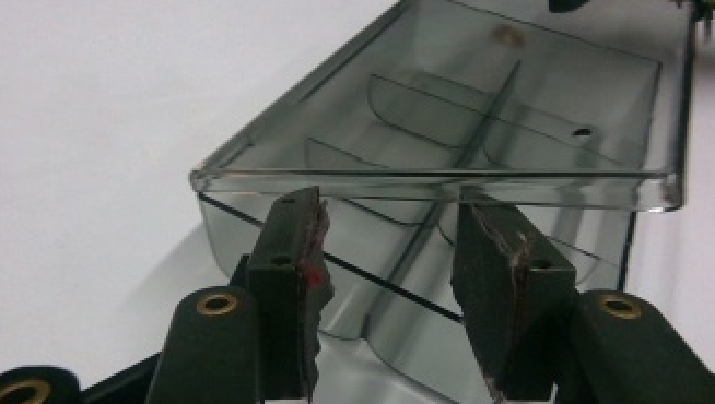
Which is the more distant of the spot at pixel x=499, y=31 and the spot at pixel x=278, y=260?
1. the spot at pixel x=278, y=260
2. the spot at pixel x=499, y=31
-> 2.
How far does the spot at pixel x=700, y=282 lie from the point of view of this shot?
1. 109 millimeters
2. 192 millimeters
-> 2.
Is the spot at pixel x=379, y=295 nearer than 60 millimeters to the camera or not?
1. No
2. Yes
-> 1.
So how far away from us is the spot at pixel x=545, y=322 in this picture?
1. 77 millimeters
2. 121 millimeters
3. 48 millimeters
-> 1.
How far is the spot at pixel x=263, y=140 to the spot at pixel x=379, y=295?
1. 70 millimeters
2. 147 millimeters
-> 1.
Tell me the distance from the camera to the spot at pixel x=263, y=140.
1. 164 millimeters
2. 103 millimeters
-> 1.
